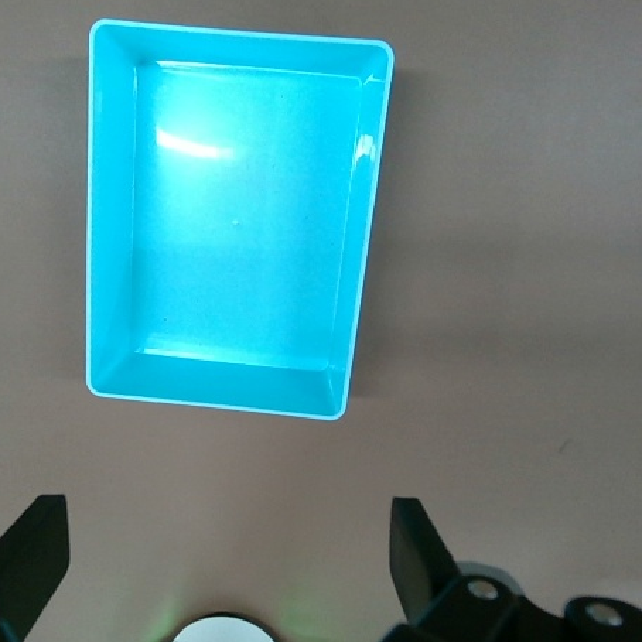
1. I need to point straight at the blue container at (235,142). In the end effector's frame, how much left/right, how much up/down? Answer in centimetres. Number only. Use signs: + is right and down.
-1.8, -20.5
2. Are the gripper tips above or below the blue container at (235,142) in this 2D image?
below
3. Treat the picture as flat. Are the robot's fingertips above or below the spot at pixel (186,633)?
above
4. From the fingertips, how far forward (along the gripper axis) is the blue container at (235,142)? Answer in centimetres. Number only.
39.6
